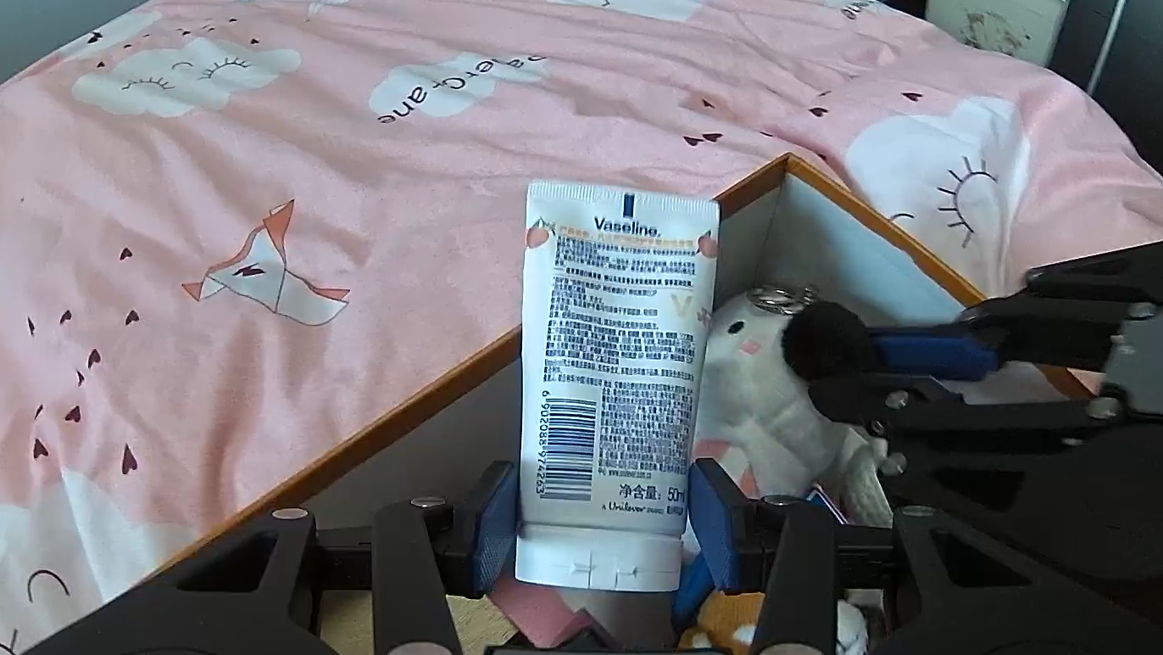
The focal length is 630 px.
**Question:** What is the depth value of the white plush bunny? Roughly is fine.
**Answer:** It's about 21 cm away.

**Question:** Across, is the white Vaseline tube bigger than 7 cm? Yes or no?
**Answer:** no

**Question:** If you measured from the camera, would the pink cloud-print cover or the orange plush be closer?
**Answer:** The orange plush is closest.

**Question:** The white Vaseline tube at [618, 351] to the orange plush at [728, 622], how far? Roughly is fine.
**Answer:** I'd say 10 cm.

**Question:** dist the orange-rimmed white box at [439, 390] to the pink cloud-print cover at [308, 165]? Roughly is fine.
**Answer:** Just about 32 cm.

